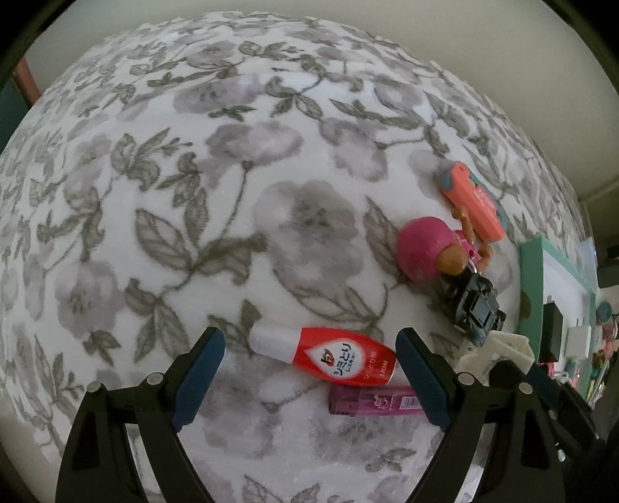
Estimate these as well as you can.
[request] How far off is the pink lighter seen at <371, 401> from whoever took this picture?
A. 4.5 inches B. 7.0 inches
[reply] A
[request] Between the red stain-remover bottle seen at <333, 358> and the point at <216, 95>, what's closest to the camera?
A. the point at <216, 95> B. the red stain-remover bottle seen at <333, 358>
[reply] B
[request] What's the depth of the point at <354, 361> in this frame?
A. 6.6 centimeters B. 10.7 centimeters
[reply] B
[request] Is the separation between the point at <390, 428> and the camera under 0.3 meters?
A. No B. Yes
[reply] B
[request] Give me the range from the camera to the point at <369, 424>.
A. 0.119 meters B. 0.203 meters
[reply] A
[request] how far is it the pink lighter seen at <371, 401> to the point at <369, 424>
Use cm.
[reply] 2.3 centimeters.
